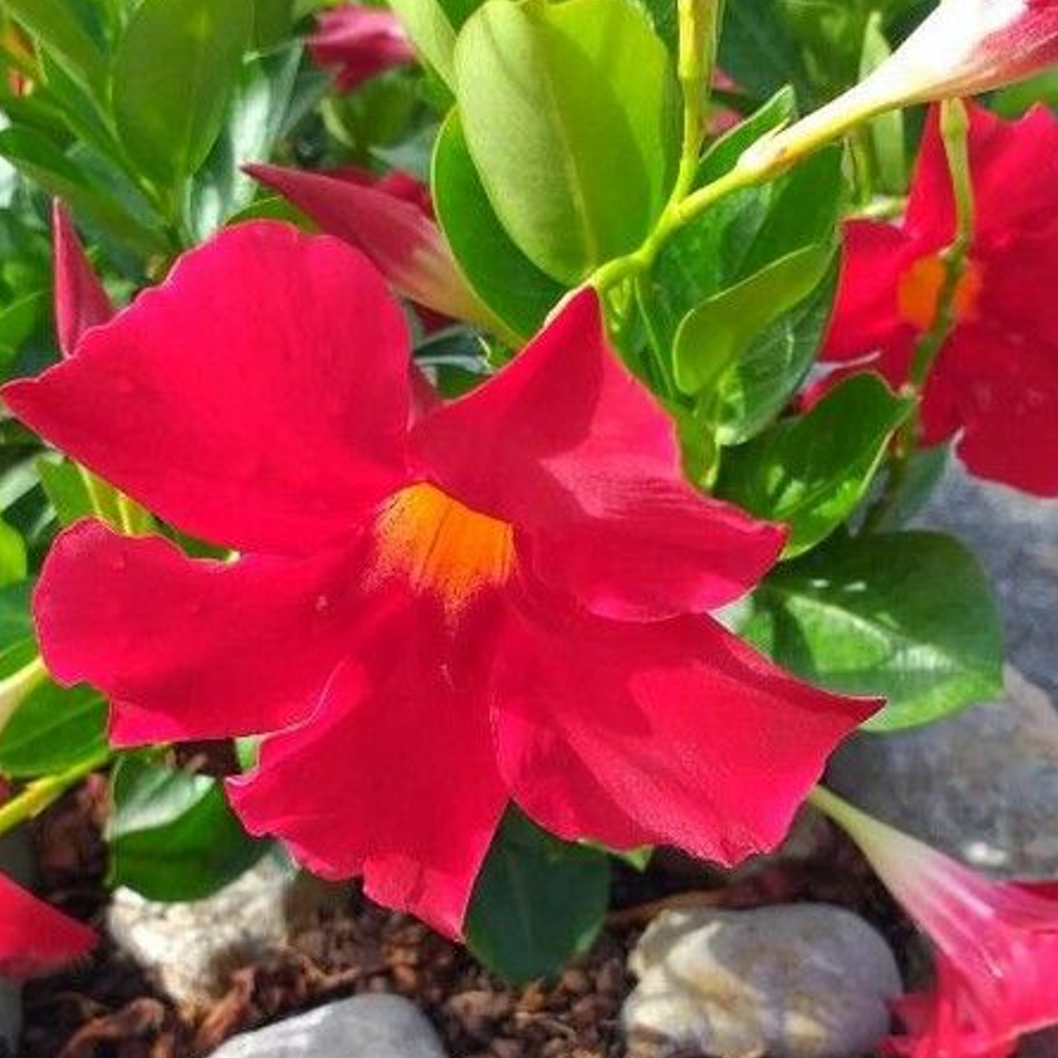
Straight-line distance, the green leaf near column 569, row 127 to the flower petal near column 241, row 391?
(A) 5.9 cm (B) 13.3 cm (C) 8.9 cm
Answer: (A)
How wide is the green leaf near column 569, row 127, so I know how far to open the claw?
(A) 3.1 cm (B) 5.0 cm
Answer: (A)
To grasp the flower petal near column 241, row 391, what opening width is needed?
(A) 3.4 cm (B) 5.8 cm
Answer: (A)
